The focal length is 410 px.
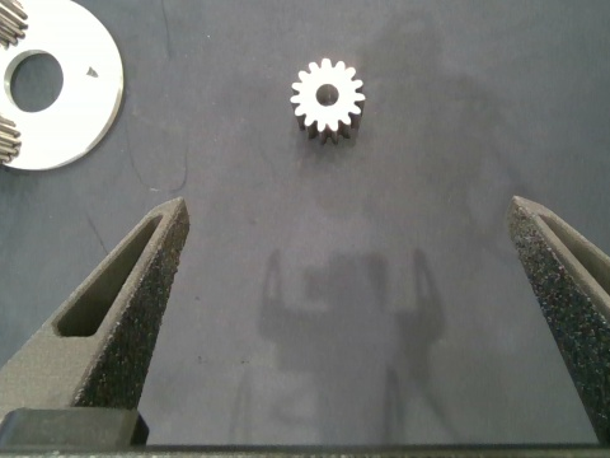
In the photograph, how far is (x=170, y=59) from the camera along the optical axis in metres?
0.322

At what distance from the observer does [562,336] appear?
0.320 feet

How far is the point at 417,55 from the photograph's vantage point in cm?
30.5

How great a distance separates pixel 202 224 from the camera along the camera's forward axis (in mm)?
314

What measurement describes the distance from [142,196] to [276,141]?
4.38 inches

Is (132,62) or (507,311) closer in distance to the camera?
(507,311)

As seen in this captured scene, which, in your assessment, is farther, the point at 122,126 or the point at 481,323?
the point at 122,126

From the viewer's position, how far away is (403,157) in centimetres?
30.2

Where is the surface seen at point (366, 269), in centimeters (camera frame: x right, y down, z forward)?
(4.5, 2.9, 30.1)

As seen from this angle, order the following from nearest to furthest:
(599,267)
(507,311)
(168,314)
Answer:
(599,267)
(507,311)
(168,314)

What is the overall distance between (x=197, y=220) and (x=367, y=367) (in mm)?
166

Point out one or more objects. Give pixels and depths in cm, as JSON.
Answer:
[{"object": "larger gear", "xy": [329, 98], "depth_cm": 29.5}]

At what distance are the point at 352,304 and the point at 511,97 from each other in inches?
7.47

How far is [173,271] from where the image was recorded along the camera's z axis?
119 millimetres

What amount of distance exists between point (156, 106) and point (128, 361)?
0.909 feet

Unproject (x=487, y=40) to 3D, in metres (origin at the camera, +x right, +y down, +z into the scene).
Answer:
(0.134, -0.139, 0.300)

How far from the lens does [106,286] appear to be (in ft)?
0.302

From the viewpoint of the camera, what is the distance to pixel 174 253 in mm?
119
